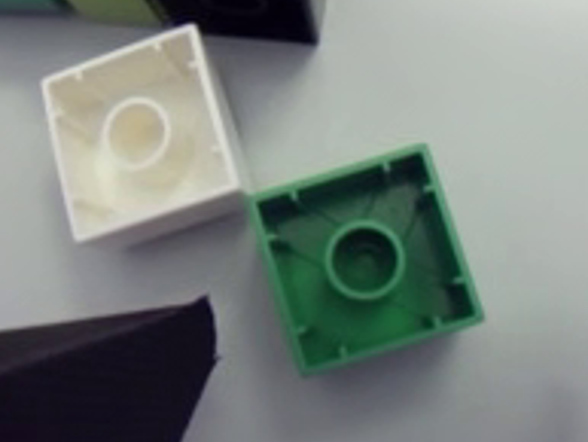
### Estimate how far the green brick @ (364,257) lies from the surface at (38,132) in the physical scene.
7.9 cm

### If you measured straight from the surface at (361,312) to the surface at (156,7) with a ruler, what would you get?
7.3 cm

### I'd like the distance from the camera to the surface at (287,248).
12.1 cm

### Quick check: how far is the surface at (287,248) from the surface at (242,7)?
4.5 cm

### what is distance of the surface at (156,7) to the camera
13.5 cm

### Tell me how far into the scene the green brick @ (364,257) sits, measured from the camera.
11.7 cm

